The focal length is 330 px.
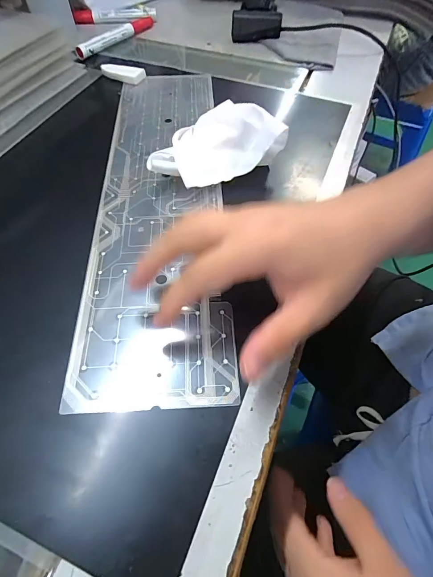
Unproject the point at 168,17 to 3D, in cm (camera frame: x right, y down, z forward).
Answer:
(-8.2, -45.8, 56.3)

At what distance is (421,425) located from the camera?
318mm

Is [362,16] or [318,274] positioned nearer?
[318,274]

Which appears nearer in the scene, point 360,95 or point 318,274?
point 318,274

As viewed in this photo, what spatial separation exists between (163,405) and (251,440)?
0.186 ft

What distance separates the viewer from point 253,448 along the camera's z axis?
19.4cm

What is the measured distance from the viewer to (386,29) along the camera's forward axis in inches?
20.65

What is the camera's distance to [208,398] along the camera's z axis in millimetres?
210

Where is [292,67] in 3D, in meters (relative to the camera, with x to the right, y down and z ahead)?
(0.103, -0.298, 0.449)

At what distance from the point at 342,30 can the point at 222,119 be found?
326mm

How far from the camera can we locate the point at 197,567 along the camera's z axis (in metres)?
0.166

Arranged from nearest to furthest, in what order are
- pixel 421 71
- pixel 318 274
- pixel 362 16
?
pixel 318 274 < pixel 362 16 < pixel 421 71

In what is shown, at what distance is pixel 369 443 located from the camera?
0.359m

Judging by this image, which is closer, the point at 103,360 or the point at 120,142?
the point at 103,360

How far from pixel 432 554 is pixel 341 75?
550 millimetres

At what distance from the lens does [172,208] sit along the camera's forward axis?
30.0cm

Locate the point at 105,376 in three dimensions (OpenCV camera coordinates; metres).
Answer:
(-0.072, 0.057, 0.216)

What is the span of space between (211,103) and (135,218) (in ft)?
0.671

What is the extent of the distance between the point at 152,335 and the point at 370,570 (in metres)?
0.201

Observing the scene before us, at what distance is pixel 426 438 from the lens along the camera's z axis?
31.0cm

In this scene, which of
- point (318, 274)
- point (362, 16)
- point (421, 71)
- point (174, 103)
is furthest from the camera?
point (421, 71)

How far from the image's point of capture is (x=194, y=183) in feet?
0.945

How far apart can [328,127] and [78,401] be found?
0.374 meters
